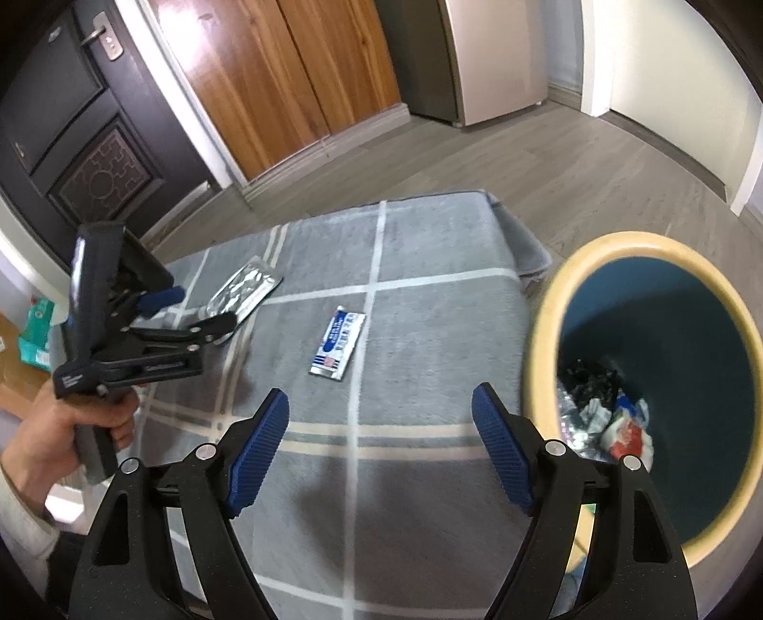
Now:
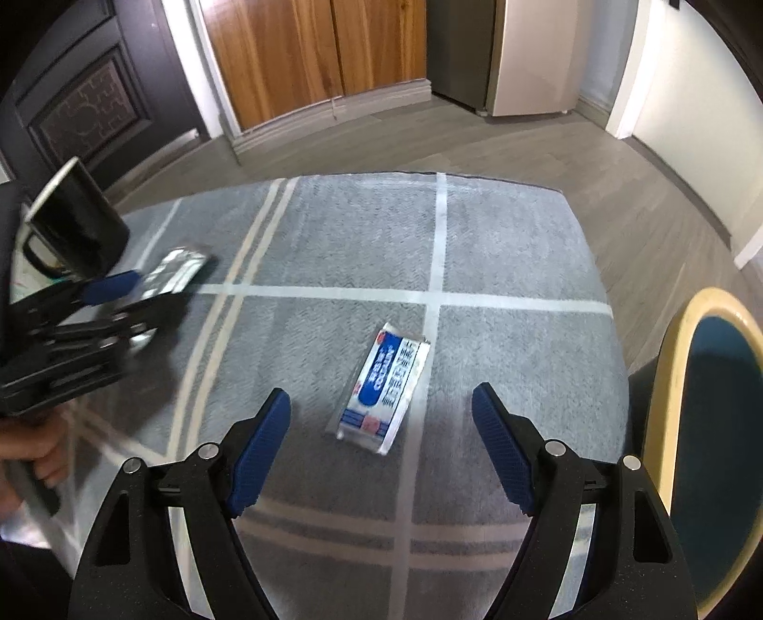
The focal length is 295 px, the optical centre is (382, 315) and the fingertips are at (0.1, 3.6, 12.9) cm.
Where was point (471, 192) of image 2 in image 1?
[402, 211]
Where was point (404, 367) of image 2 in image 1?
[348, 328]
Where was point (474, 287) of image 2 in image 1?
[397, 276]
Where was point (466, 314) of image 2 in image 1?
[391, 293]
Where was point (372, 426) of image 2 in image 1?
[329, 362]
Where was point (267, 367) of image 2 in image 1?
[275, 344]
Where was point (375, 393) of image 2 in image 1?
[332, 344]
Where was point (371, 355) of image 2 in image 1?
[330, 324]
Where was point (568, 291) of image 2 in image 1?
[468, 265]
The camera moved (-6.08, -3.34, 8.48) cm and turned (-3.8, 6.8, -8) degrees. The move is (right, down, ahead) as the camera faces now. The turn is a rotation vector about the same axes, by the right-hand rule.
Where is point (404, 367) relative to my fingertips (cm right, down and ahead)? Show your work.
In image 1: (348, 328)
Lens distortion: small
Without the rotation = (348, 328) rotated by (3.8, -6.8, 8) degrees = (312, 301)
Shift in x = 312 - 404 = -92 px
Pixels from centre = 312 - 382 = -70 px
Depth = (focal length * move right - pixels from centre * move ahead) / shift = (295 * (-6.08) - (-70) * 8.48) / (-92) = (-1793.6 - (-593.6)) / (-92) = -1200 / (-92) = 13.0 cm
Right of the camera = (x - centre x) * depth / focal length = (404 - 382) * 13.0 / 295 = 1.0 cm
Down from the camera = (y - centre y) * depth / focal length = (367 - 315) * 13.0 / 295 = 2.3 cm
Offset = (right, down, depth) - fingertips = (1.0, 2.3, 13.0) - (0.1, 3.6, 12.9) = (0.9, -1.3, 0.1) cm
Would the fingertips close on that exact spot? maybe
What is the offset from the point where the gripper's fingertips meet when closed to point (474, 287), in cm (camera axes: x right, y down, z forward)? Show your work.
In image 1: (397, 276)
Lens distortion: small
Without the rotation = (397, 276) rotated by (3.8, -6.8, 8) degrees = (369, 256)
Shift in x = 369 - 474 = -105 px
Pixels from centre = 369 - 382 = -13 px
Depth = (focal length * move right - pixels from centre * move ahead) / shift = (295 * (-6.08) - (-13) * 8.48) / (-105) = (-1793.6 - (-110.24)) / (-105) = -1683.36 / (-105) = 16.0 cm
Right of the camera: about 5.2 cm
Down from the camera: about -1.6 cm
Offset = (right, down, depth) - fingertips = (5.2, -1.6, 16.0) - (0.1, 3.6, 12.9) = (5.1, -5.2, 3.1) cm
Would the fingertips close on that exact spot? no
